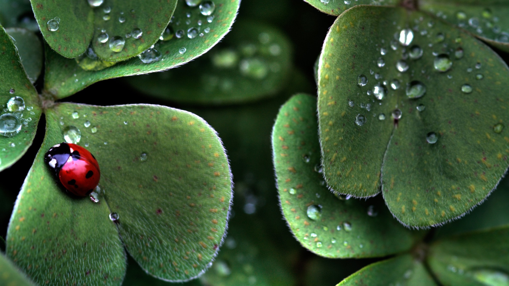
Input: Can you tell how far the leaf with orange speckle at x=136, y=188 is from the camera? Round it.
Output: approx. 5 centimetres
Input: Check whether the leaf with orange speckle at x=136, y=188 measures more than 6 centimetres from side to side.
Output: no
